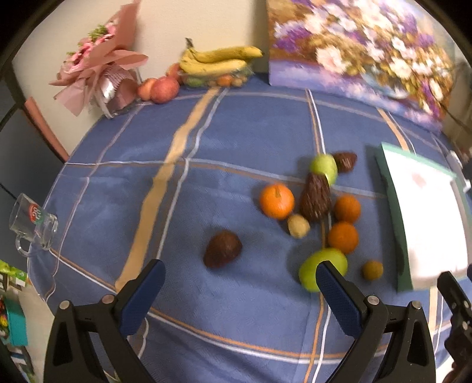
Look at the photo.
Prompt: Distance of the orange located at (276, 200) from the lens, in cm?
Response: 19.0 cm

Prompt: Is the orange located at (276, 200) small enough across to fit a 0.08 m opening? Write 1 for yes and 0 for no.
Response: 1

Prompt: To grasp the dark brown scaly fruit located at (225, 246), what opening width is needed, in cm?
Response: 3.0 cm

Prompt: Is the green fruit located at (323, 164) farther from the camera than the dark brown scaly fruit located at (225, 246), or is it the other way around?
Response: the green fruit

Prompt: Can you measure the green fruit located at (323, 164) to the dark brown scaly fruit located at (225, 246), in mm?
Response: 151 mm

